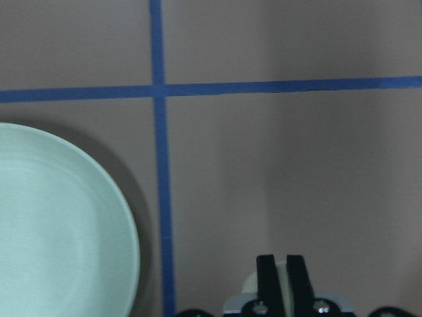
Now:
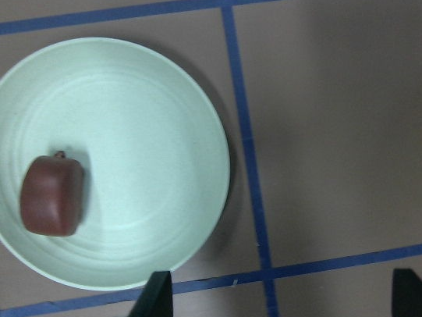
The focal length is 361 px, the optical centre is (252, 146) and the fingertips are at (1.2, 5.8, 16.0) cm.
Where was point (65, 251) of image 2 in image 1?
out of view
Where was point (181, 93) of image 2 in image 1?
[95, 185]
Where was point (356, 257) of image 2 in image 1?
out of view
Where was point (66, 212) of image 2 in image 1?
out of view
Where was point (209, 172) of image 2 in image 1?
[116, 276]
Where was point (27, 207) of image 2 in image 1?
out of view
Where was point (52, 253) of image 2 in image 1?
out of view
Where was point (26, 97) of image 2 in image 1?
out of view
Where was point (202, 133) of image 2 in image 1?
[114, 231]
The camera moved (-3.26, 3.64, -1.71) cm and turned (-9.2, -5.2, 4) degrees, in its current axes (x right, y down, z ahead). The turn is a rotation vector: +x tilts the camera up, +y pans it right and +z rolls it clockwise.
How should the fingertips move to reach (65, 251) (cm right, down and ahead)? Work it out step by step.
Match in image 1: out of view, so can't triangulate
Depth: about 30.3 cm
Right of the camera = (x - centre x) * depth / focal length = (65 - 252) * 30.3 / 361 = -15.7 cm
Down from the camera = (y - centre y) * depth / focal length = (251 - 146) * 30.3 / 361 = 8.8 cm
From the fingertips = (right, down, depth) - fingertips = (-15.7, 8.8, 30.3) - (1.2, 5.8, 16.0) = (-16.9, 3.0, 14.3) cm
Would closing now pinch that exact spot? no
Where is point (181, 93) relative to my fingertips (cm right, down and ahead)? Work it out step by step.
Match in image 1: (95, 185)
Lens distortion: small
Without the rotation = (95, 185) rotated by (9.2, 5.2, -4) degrees = (134, 136)
Disparity in x = 134 - 181 = -47 px
Pixels from centre = 134 - 252 = -118 px
Depth = (focal length * move right - pixels from centre * move ahead) / disparity = (361 * (-3.26) - (-118) * (-1.71)) / (-47) = (-1176.86 - 201.78) / (-47) = -1378.64 / (-47) = 29.3 cm
Right of the camera = (x - centre x) * depth / focal length = (181 - 252) * 29.3 / 361 = -5.8 cm
Down from the camera = (y - centre y) * depth / focal length = (93 - 146) * 29.3 / 361 = -4.3 cm
From the fingertips = (right, down, depth) - fingertips = (-5.8, -4.3, 29.3) - (1.2, 5.8, 16.0) = (-7.0, -10.1, 13.3) cm
Would closing now pinch that exact spot? no
